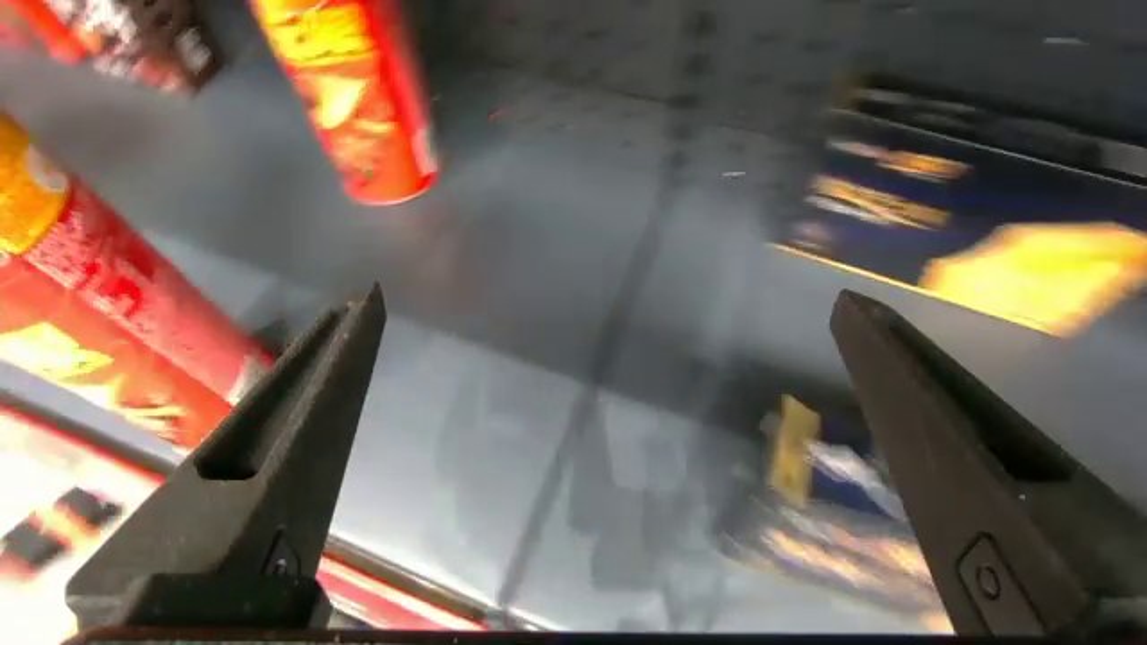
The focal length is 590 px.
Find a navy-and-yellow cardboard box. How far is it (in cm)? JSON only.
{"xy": [977, 203], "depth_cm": 31.1}
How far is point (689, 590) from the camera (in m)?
0.286
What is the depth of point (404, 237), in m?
0.407
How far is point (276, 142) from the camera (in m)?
0.467
